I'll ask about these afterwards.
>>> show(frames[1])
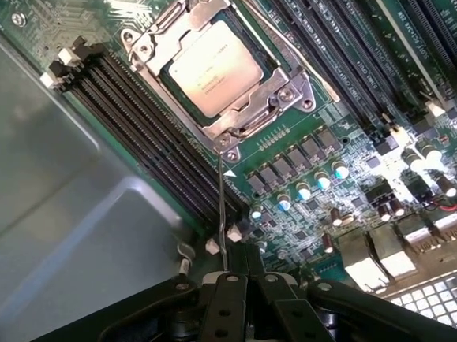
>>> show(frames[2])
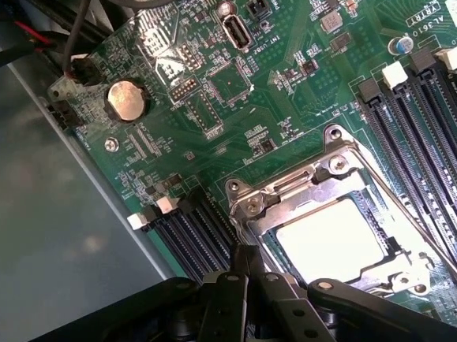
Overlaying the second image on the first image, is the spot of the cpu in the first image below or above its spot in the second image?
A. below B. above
B.
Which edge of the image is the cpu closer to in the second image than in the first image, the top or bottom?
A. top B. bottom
B.
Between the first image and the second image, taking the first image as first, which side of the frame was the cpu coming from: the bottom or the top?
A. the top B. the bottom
A.
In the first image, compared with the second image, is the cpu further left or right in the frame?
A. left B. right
A.
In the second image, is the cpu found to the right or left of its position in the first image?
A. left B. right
B.
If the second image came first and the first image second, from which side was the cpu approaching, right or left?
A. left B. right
B.
